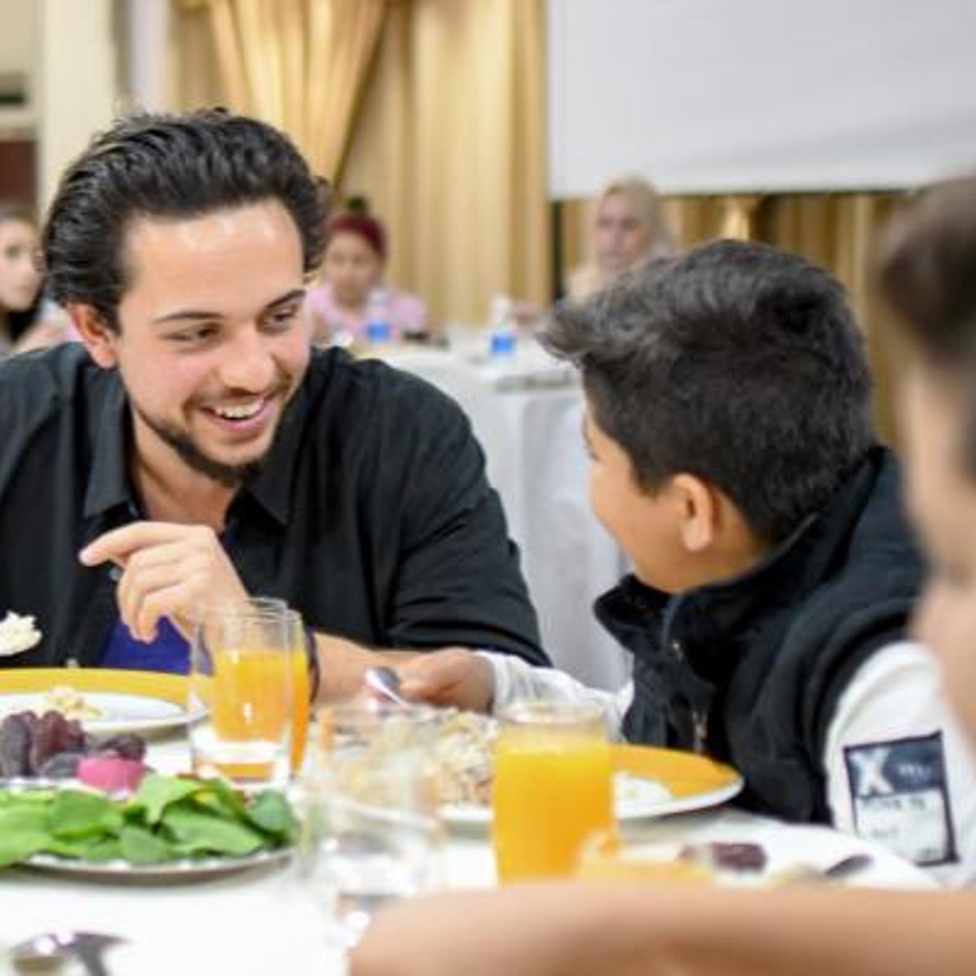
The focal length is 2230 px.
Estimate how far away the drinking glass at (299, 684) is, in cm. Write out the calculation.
Edge pixels: (260, 597), (301, 769)
Real size ≈ 14.0 cm
Size in the image = √((301 - 260)² + (769 - 597)²) = 177 px
Depth = focal length × real size / size in the image = 2230 × 14.0 / 177 = 176.4 cm
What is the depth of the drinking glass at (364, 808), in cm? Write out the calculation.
Edge pixels: (345, 702), (350, 946)
Real size ≈ 13.9 cm
Size in the image = √((350 - 345)² + (946 - 702)²) = 244 px
Depth = focal length × real size / size in the image = 2230 × 13.9 / 244 = 127.0 cm
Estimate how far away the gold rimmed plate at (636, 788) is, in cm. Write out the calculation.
Edge pixels: (442, 809), (743, 786)
Real size ≈ 23.3 cm
Size in the image = √((743 - 442)² + (809 - 786)²) = 302 px
Depth = focal length × real size / size in the image = 2230 × 23.3 / 302 = 172.0 cm
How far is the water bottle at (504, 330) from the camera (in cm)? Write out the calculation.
Edge pixels: (502, 293), (502, 360)
Real size ≈ 20.4 cm
Size in the image = 360 - 293 = 67 px
Depth = focal length × real size / size in the image = 2230 × 20.4 / 67 = 679.0 cm
